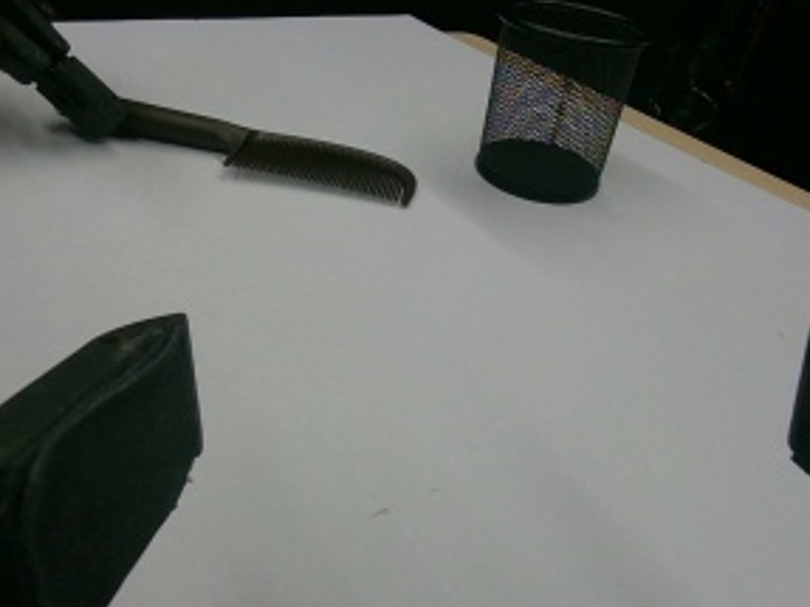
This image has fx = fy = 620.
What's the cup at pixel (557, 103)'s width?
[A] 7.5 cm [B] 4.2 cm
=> [A]
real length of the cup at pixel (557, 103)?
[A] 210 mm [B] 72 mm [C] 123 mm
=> [C]
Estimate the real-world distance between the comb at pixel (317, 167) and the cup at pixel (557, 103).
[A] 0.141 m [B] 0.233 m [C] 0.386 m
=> [A]
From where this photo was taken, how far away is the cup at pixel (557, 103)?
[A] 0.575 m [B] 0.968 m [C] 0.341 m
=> [C]
